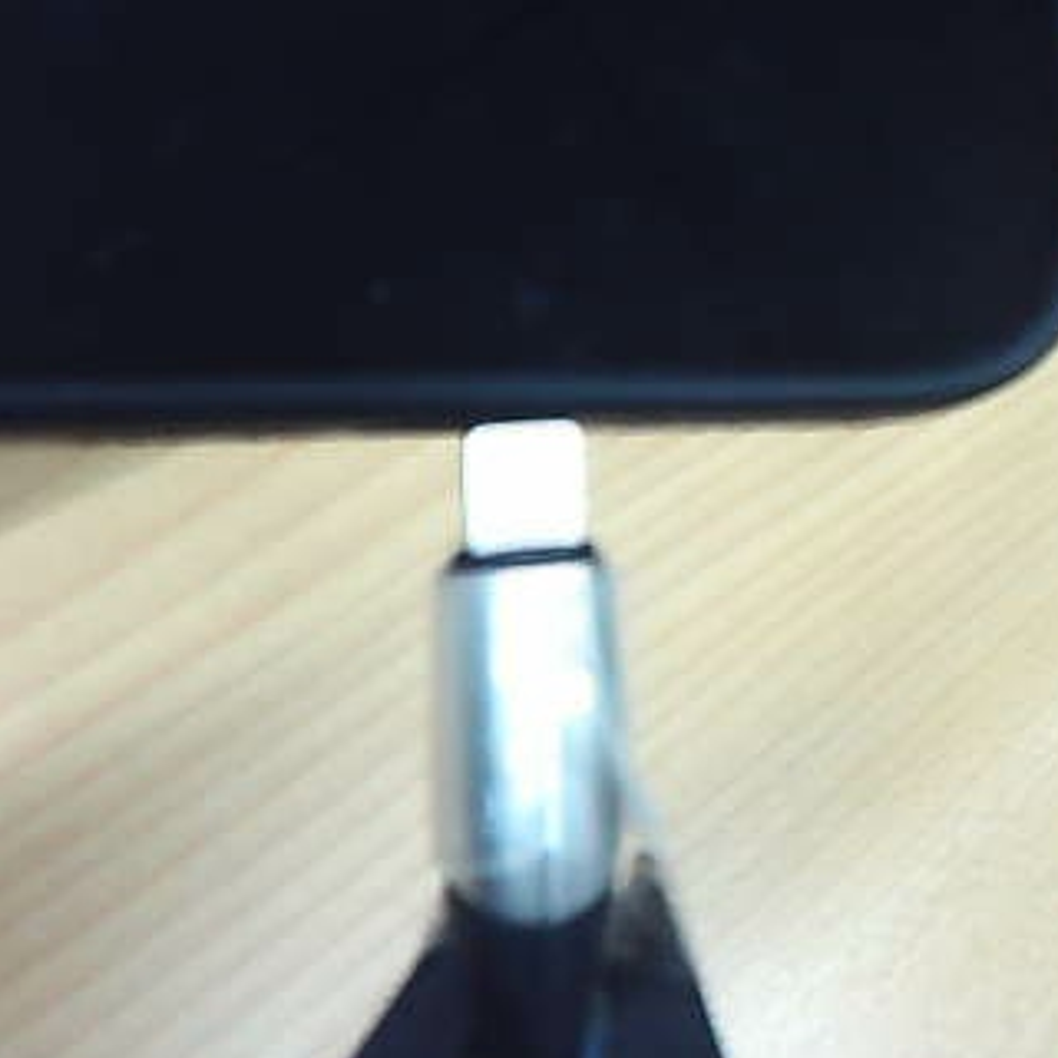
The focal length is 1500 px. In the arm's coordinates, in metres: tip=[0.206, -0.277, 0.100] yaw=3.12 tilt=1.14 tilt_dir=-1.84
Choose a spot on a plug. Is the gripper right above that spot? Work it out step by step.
Plug: at (527, 636)
Where the gripper would land: (263, 1040)
Offset right in the image ~ -0.011 m (measured parallel to the ground, though from here the point appears right of the landing spot)
Offset up in the image ~ 0.010 m
Image right, in the arm's axes = (cos(yaw), sin(yaw)) = (cos(3.12), sin(3.12)) = (-1.000, 0.022)
Image up, in the arm's axes = (-sin(yaw), cos(yaw)) = (-0.022, -1.000)
Move = offset right * image right + offset up * image up = -0.011 * (-1.000, 0.022) + 0.010 * (-0.022, -1.000) = (0.011, -0.010) m
Goal = tip + move = (0.206, -0.277) + (0.011, -0.010) = (0.217, -0.287) m
Length of the move = sqrt(0.011**2 + (-0.010)**2) = 0.015 m
Lined up (within 0.02 m)? 0.015 < 0.02, so yes
